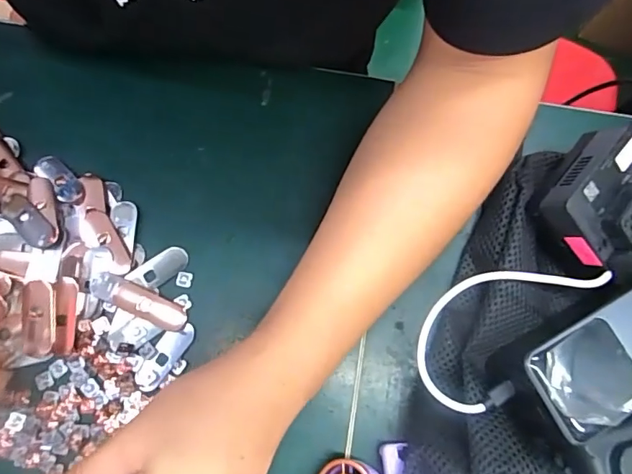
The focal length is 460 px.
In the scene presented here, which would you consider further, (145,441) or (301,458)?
(301,458)

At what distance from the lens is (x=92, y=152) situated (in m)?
0.337

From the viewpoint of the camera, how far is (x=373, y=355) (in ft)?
1.028

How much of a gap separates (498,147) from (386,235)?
0.088 metres

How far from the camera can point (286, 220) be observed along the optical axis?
1.089ft

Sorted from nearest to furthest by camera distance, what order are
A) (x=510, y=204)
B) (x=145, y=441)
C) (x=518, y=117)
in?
(x=145, y=441) → (x=518, y=117) → (x=510, y=204)

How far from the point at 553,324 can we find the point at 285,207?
203 mm

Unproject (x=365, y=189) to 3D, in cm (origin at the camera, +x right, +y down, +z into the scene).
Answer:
(2.9, -2.8, 27.4)

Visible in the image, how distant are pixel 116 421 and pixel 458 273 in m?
0.248

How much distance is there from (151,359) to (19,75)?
0.247m

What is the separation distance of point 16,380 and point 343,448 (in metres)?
0.216

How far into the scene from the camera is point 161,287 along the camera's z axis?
320 mm

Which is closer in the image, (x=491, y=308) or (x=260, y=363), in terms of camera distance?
(x=260, y=363)

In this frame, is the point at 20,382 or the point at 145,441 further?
the point at 20,382

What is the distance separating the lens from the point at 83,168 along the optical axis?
1.106 feet

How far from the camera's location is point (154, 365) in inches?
12.05

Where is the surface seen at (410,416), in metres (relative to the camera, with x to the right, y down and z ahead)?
(0.062, 0.116, 0.299)

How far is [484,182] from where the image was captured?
276 mm

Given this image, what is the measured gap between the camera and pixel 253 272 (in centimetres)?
32.3

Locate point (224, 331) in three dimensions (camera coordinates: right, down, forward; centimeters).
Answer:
(-6.2, 6.5, 31.3)

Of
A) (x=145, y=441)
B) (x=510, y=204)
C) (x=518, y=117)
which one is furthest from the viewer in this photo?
(x=510, y=204)

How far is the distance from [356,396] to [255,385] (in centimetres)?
9.2

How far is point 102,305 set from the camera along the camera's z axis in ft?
1.024
